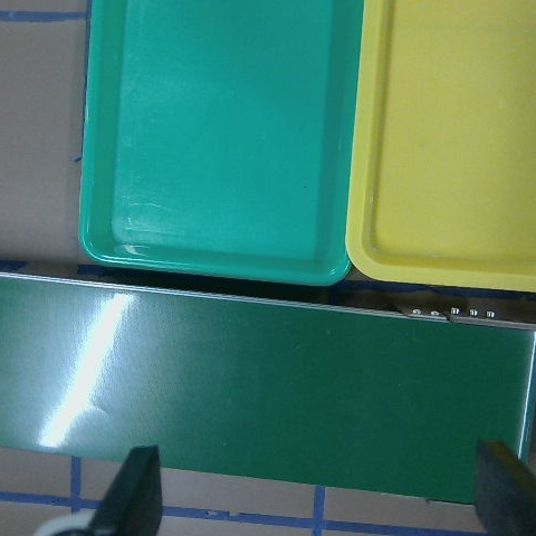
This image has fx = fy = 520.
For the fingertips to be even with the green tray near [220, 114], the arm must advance 34.3 centimeters.
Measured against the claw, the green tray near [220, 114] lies left.
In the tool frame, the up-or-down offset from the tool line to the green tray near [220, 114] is 16.4 centimeters up.
